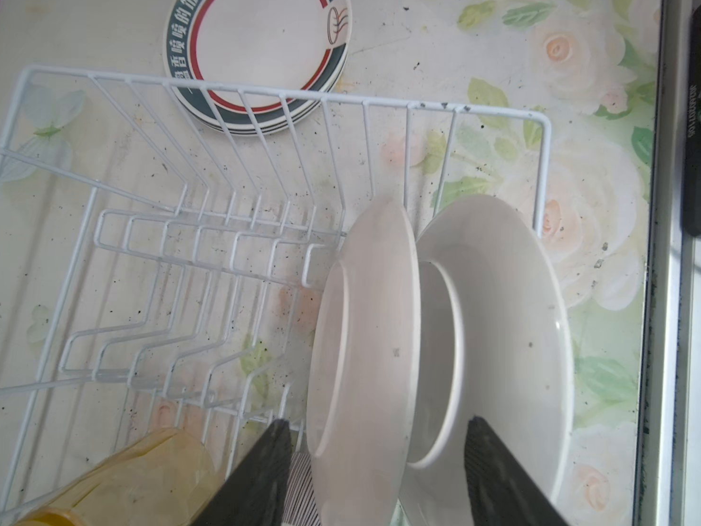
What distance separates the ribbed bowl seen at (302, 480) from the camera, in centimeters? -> 22.2
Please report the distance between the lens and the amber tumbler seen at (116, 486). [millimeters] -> 206
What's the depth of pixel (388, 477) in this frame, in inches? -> 4.3
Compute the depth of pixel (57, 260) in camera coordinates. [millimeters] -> 343
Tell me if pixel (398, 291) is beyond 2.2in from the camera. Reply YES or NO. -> YES
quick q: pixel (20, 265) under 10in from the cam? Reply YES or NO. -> NO
